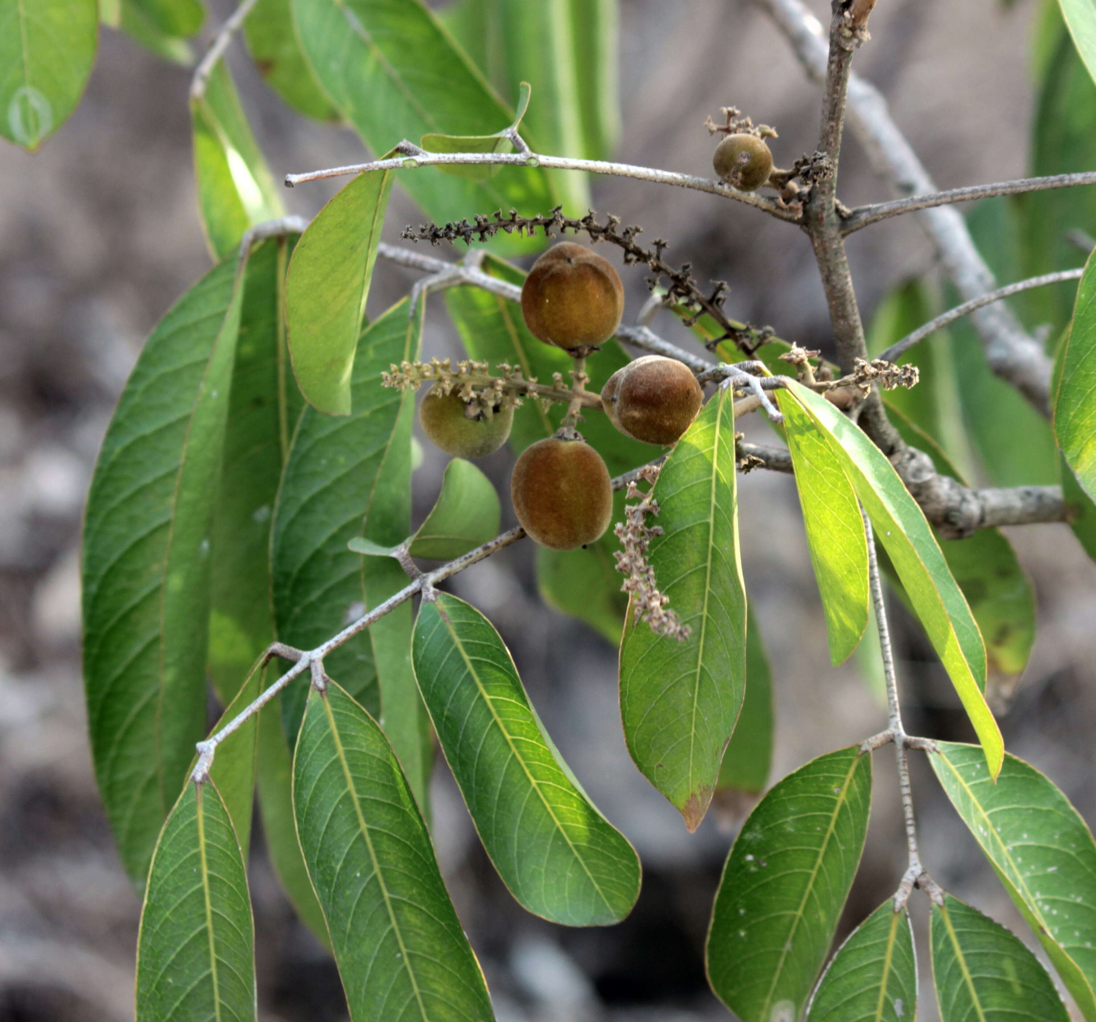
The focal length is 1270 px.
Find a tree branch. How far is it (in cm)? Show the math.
Location: (548, 161)
Endpoints: (289, 174), (798, 218)
Apparent span = √((798 − 289)² + (218 − 174)²) = 511 px
Physical span ≈ 8.8 cm
Distance = focal length × physical span ÷ apparent span = 1270 × 8.8 ÷ 511 = 21.9 cm
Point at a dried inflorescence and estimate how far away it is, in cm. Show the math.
Location: (621, 239)
Endpoints: (407, 226), (768, 331)
Apparent span = √((768 − 407)² + (331 − 226)²) = 376 px
Physical span ≈ 7.1 cm
Distance = focal length × physical span ÷ apparent span = 1270 × 7.1 ÷ 376 = 24.0 cm
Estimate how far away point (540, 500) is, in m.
0.237
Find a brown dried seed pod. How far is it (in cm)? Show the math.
Location: (562, 493)
Endpoints: (545, 440), (579, 546)
Apparent span = √((579 − 545)² + (546 − 440)²) = 111 px
Physical span ≈ 2.1 cm
Distance = focal length × physical span ÷ apparent span = 1270 × 2.1 ÷ 111 = 24.0 cm
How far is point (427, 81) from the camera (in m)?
0.334
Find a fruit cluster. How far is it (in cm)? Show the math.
Location: (565, 456)
Endpoints: (532, 537), (606, 261)
Apparent span = √((606 − 532)² + (537 − 261)²) = 286 px
Physical span ≈ 5.4 cm
Distance = focal length × physical span ÷ apparent span = 1270 × 5.4 ÷ 286 = 24.0 cm
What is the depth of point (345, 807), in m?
0.241
